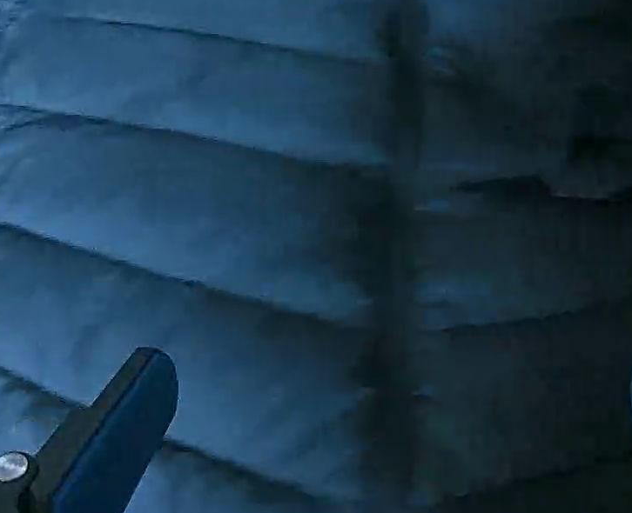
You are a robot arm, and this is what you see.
Q1. Work out which of the spot at pixel (32, 235) and the spot at pixel (305, 463) is closer to the camera.
A1. The spot at pixel (305, 463), it seems.

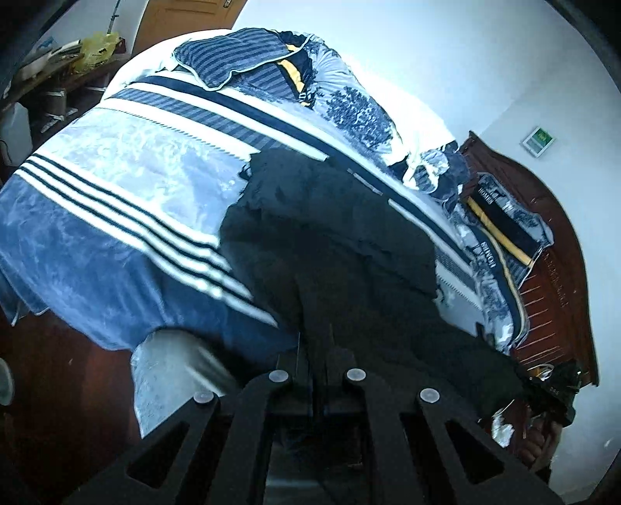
Q2. Work out which of the spot at pixel (222, 103) and the spot at pixel (173, 314) is closer to the camera.
A2. The spot at pixel (173, 314), it seems.

